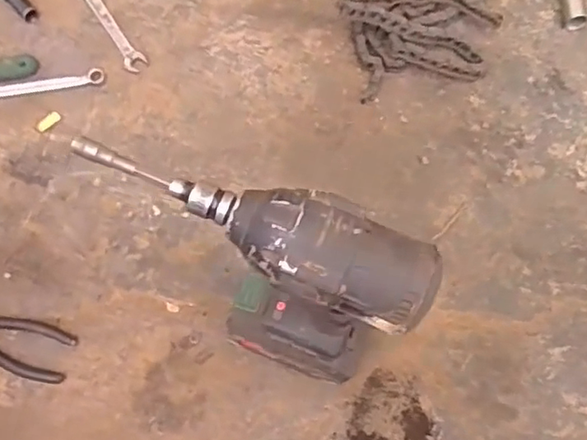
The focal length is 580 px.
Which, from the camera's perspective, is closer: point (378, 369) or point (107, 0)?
point (378, 369)

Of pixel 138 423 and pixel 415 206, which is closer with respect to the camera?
pixel 138 423

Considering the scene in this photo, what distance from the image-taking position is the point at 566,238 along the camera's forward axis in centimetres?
63.7

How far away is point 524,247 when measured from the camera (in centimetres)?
62.9

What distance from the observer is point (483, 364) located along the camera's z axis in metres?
0.58

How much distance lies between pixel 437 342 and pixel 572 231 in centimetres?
19.7

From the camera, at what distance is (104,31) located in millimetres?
679

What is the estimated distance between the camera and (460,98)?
2.285ft

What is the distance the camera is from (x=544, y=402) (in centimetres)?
56.7

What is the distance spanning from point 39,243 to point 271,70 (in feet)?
1.05

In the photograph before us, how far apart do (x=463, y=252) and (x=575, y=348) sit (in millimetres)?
144

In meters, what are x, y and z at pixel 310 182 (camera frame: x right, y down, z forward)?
(0.018, -0.038, 0.627)

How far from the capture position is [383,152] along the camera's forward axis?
653mm

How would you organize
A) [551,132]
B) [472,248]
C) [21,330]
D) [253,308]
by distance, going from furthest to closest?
[551,132]
[472,248]
[21,330]
[253,308]

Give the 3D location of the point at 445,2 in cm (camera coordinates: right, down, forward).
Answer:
(17.6, -25.1, 70.8)

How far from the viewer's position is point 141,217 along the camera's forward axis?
59.7 centimetres

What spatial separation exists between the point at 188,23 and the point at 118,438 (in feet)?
1.55

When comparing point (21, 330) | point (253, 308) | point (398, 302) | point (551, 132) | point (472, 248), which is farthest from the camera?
point (551, 132)

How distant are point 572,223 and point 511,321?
5.34 inches

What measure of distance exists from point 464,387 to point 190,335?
0.27m

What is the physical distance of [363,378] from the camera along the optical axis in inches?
22.09

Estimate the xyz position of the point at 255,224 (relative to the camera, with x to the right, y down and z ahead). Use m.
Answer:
(-0.022, 0.003, 0.334)
